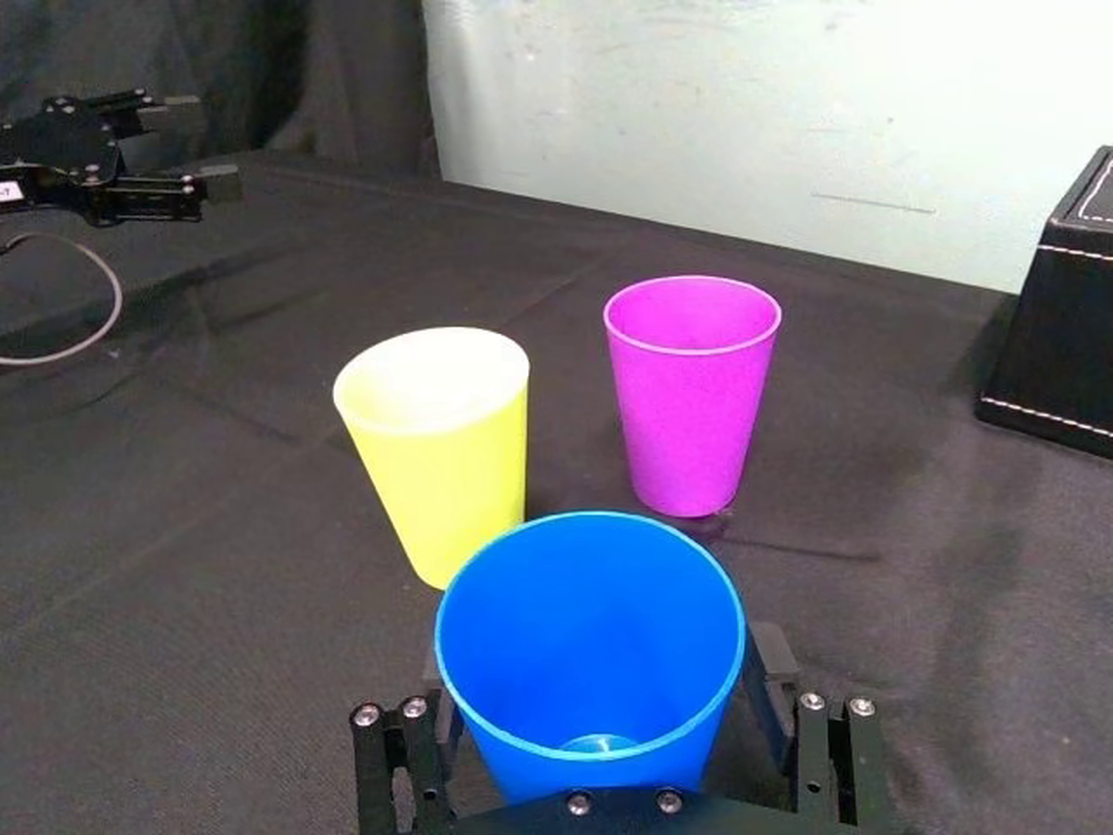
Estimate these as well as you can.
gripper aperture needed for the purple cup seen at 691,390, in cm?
5.5

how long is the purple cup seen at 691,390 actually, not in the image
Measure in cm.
9.6

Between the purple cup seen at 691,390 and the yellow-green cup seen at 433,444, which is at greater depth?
purple cup

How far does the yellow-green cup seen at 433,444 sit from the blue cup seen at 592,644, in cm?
7.2

